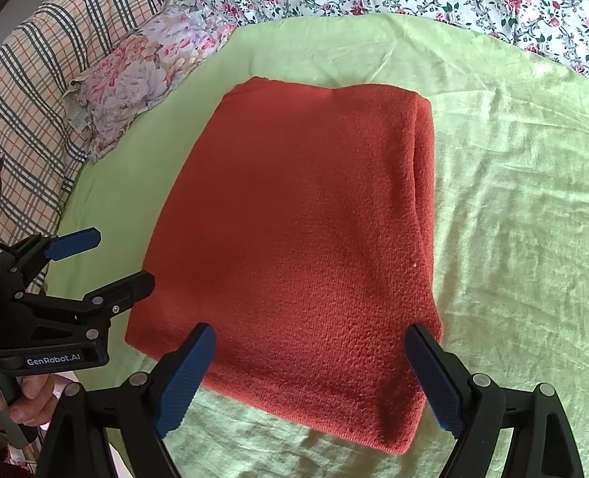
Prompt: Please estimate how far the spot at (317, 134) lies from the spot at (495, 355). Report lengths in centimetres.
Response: roughly 20.4 centimetres

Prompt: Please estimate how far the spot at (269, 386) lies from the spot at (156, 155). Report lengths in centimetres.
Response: roughly 35.6 centimetres

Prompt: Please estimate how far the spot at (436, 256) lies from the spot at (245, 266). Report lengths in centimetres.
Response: roughly 13.4 centimetres

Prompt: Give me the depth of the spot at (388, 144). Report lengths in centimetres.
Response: Estimated at 17.2 centimetres.

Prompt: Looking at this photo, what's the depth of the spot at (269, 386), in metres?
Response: The depth is 0.135 metres.

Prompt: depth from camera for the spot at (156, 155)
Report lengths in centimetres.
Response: The spot at (156, 155) sits about 34.5 centimetres away.

